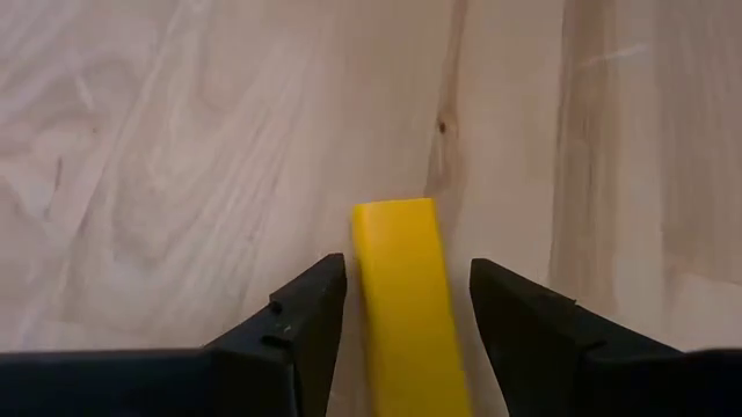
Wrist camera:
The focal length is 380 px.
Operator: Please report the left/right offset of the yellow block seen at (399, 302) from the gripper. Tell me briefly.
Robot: Estimate: 0.3cm left.
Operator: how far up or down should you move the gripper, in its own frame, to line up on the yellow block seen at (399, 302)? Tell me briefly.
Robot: Go 0.4cm down.
